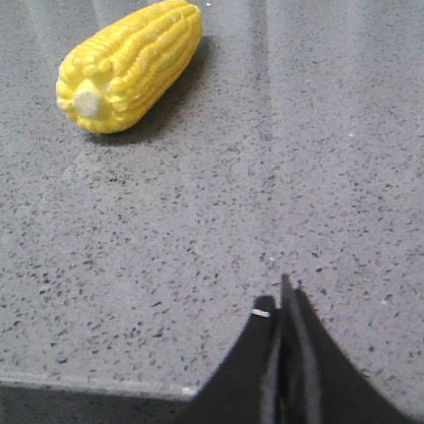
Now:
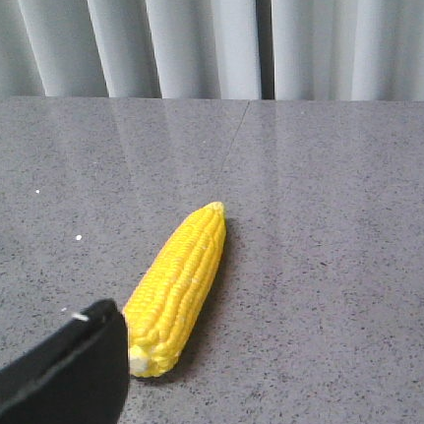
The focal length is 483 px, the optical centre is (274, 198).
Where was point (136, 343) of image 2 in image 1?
[84, 75]
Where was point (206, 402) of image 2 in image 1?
[173, 156]
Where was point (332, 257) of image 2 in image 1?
[325, 58]
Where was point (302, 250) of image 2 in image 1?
[291, 54]
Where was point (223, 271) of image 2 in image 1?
[200, 69]
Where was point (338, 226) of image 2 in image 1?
[333, 38]
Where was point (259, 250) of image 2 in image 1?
[241, 55]
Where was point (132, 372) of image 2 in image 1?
[83, 117]
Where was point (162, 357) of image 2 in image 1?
[119, 97]
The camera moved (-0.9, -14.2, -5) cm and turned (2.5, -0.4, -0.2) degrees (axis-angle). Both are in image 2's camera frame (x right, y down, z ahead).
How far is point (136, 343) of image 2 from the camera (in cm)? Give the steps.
In image 1: (84, 75)
Lens distortion: small
With the camera's turn undone = (84, 75) rotated by (-2.5, 0.4, 0.2) degrees = (90, 97)
Parallax in y = 97 − 343 = -246 px
Pixels from centre = 97 − 198 = -101 px
Depth = (focal length × move down − pixels from centre × move ahead) ÷ parallax = (483 × (-14.2) − (-101) × (-5)) ÷ (-246) = (-6858.6 − 505) ÷ (-246) = -7363.6 ÷ (-246) = 29.9 cm
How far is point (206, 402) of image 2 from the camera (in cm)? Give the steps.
In image 1: (173, 156)
Lens distortion: small
With the camera's turn undone = (173, 156) rotated by (-2.5, 0.4, 0.2) degrees = (177, 177)
Parallax in y = 177 − 402 = -225 px
Pixels from centre = 177 − 198 = -21 px
Depth = (focal length × move down − pixels from centre × move ahead) ÷ parallax = (483 × (-14.2) − (-21) × (-5)) ÷ (-225) = (-6858.6 − 105) ÷ (-225) = -6963.6 ÷ (-225) = 30.9 cm
